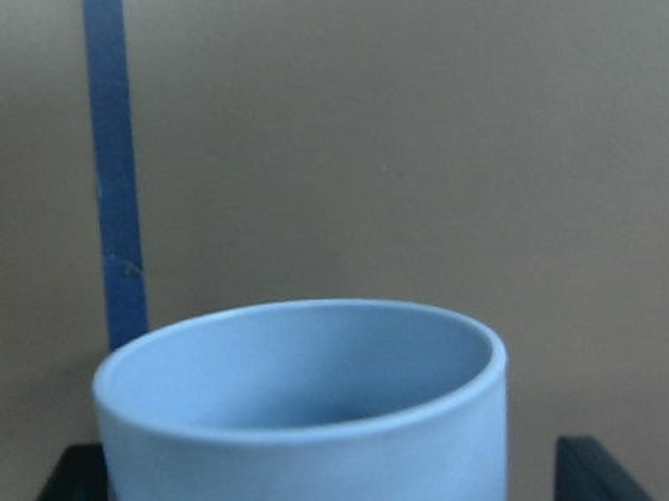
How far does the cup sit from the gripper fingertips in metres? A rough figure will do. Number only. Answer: 0.06
